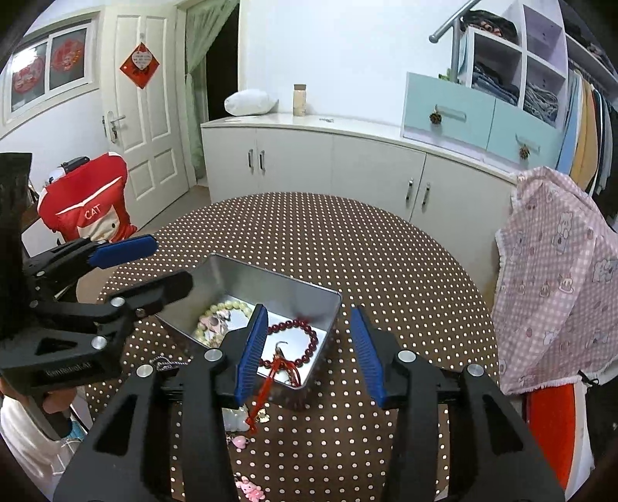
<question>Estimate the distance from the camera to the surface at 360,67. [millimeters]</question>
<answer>996</answer>
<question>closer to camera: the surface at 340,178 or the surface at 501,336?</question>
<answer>surface at 501,336</answer>
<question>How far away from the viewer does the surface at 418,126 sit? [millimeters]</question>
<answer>782</answer>
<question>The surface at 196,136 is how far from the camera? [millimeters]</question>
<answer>1979</answer>
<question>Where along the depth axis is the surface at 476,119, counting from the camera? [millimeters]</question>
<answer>645</answer>
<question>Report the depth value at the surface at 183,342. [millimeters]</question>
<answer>175</answer>
